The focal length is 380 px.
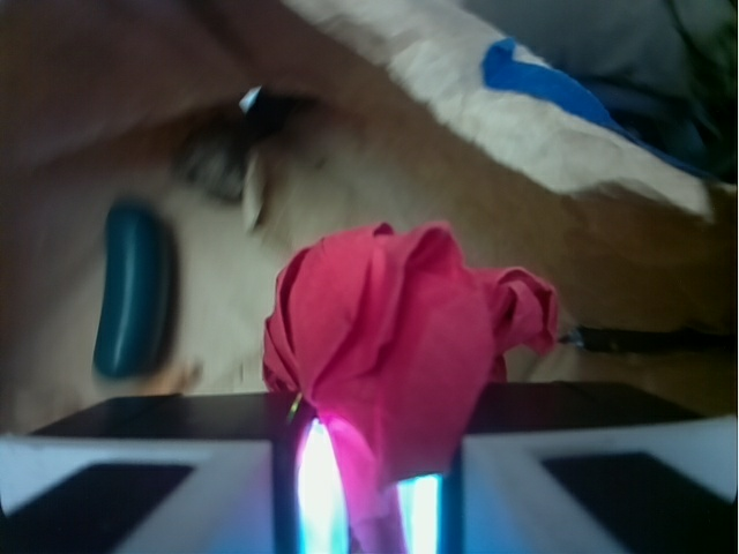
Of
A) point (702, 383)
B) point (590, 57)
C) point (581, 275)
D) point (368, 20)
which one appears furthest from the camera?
point (590, 57)

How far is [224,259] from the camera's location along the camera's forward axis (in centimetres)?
15.7

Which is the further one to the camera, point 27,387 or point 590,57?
point 590,57

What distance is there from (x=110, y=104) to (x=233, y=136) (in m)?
0.04

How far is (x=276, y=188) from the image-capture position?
162mm

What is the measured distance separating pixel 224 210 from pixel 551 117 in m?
0.13

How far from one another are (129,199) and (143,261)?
0.03 metres

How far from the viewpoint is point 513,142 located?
60mm

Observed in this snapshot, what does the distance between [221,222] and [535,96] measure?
131mm

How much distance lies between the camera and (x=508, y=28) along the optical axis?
1.176 ft

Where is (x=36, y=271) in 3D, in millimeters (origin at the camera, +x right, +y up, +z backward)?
(-123, 4, -141)

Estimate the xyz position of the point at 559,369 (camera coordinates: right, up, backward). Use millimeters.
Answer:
(79, -33, -142)

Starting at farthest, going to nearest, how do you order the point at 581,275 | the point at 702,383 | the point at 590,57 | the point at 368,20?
the point at 590,57
the point at 581,275
the point at 702,383
the point at 368,20

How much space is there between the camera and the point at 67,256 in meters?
0.15

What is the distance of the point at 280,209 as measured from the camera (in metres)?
0.16

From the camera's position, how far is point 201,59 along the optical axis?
9.7 centimetres

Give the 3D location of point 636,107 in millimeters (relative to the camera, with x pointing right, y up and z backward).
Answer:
(353, 216, -439)

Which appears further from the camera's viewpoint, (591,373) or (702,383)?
(591,373)

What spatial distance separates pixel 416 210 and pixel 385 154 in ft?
0.09

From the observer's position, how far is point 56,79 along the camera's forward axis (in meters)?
0.10

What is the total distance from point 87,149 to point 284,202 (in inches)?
2.92

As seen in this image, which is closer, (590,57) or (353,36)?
(353,36)

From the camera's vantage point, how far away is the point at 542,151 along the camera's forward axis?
0.06 meters
